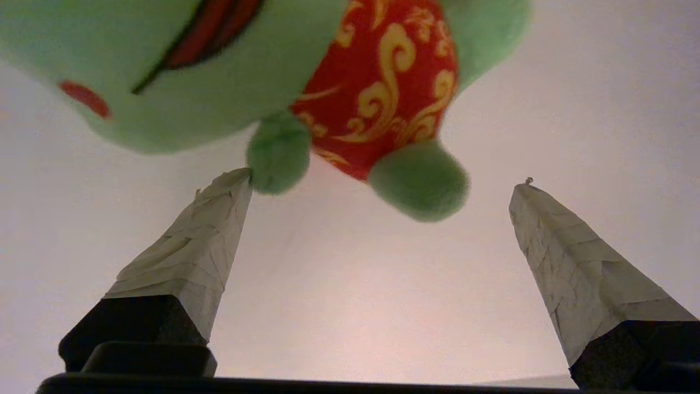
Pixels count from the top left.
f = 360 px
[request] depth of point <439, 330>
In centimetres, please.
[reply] The camera is 26.9 centimetres from point <439, 330>.
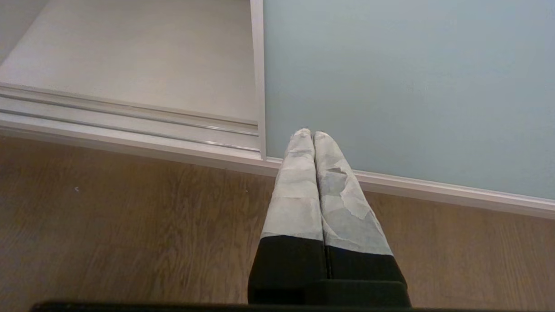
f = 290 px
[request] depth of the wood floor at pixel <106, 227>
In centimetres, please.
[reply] The camera is 70.6 centimetres from the wood floor at pixel <106, 227>.
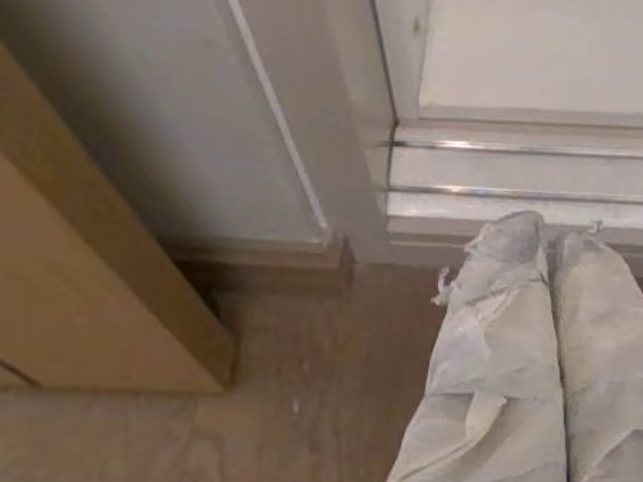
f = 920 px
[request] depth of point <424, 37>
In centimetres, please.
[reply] The camera is 80.6 centimetres from point <424, 37>.
